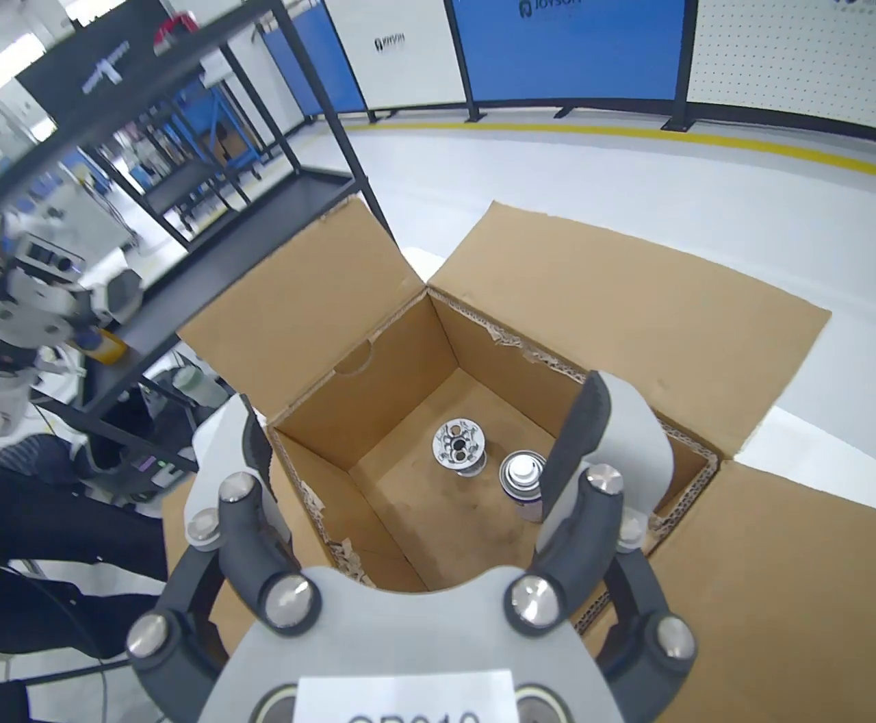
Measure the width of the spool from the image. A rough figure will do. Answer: 58 millimeters wide.
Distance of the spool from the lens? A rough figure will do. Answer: Looks like 373 millimeters.
